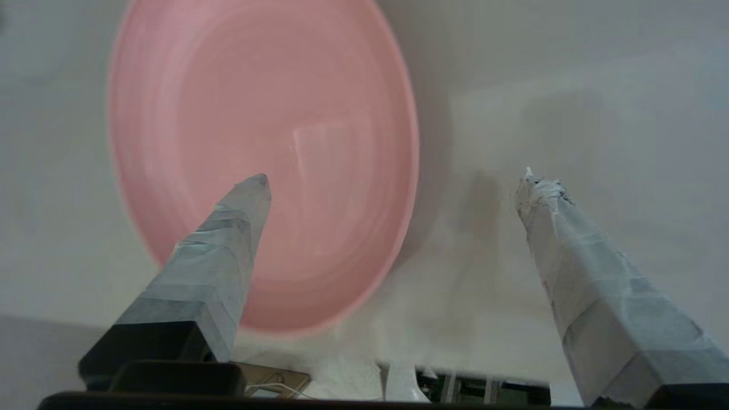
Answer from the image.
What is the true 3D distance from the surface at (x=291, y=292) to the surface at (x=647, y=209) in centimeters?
~18 cm

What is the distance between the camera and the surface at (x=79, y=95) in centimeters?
About 28 cm from the camera.

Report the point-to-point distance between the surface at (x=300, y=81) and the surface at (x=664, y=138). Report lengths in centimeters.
roughly 16 cm

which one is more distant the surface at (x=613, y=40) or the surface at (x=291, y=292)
the surface at (x=291, y=292)

